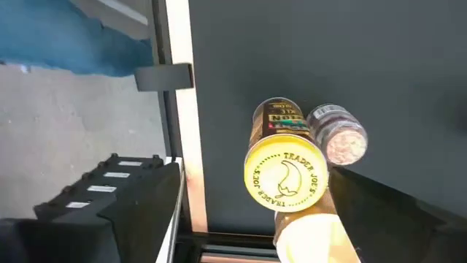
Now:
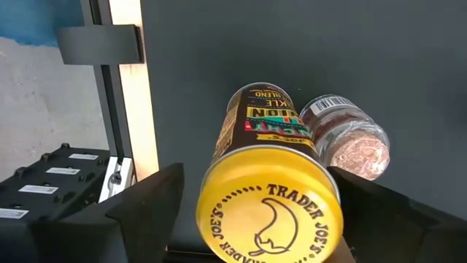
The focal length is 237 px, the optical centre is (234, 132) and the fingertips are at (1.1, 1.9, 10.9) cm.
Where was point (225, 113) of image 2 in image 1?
[252, 122]
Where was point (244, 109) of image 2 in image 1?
[266, 116]
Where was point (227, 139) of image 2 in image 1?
[258, 134]
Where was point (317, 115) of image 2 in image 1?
[318, 118]
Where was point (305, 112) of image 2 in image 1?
[310, 117]
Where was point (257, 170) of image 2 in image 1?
[277, 146]
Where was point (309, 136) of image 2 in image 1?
[308, 130]
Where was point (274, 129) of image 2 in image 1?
[287, 127]
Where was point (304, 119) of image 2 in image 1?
[310, 122]
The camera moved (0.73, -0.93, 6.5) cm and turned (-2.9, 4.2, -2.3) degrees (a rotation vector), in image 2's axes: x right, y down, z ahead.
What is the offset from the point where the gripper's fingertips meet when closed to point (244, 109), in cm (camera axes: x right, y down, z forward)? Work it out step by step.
In image 1: (266, 116)
Lens distortion: small
With the camera's turn undone = (266, 116) rotated by (2.9, -4.2, 2.3) degrees = (249, 105)
Parallax in x = 249 - 244 = 5 px, too small to triangulate
Estimated depth ≈ 12.3 cm
Right of the camera = (x - centre x) × depth / focal length = (244 - 234) × 12.3 / 237 = 0.5 cm
Down from the camera = (y - centre y) × depth / focal length = (109 - 132) × 12.3 / 237 = -1.2 cm
From the fingertips = (right, down, depth) - fingertips = (0.5, -1.2, 12.3) - (1.1, 1.9, 10.9) = (-0.6, -3.1, 1.4) cm
If I closed now, would that point be between the fingertips? no
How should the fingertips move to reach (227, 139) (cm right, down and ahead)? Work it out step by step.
In image 1: (258, 134)
Lens distortion: small
With the camera's turn undone = (258, 134) rotated by (2.9, -4.2, 2.3) degrees = (241, 123)
Parallax in y = 123 - 139 = -16 px
Pixels from centre = 123 - 132 = -9 px
Depth = (focal length × move down - pixels from centre × move ahead) / parallax = (237 × (-0.93) - (-9) × 6.5) / (-16) = (-220.41 - (-58.5)) / (-16) = -161.91 / (-16) = 10.1 cm
Right of the camera = (x - centre x) × depth / focal length = (227 - 234) × 10.1 / 237 = -0.3 cm
Down from the camera = (y - centre y) × depth / focal length = (139 - 132) × 10.1 / 237 = 0.3 cm
From the fingertips = (right, down, depth) - fingertips = (-0.3, 0.3, 10.1) - (1.1, 1.9, 10.9) = (-1.4, -1.6, -0.8) cm
If I closed now, would that point be between the fingertips? maybe
